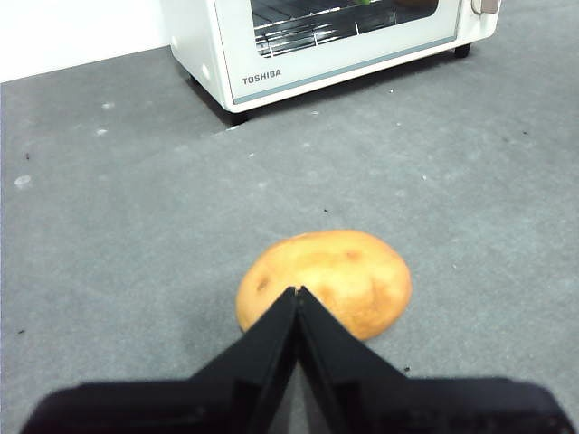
Judging by eye, the point at column 21, row 371 is 0.236 metres from the camera.
In this photo, of the point at column 97, row 312 and the point at column 278, row 381, the one closer to the camera is the point at column 278, row 381.
The camera's distance to the point at column 422, row 38 comes out to 0.479 metres.
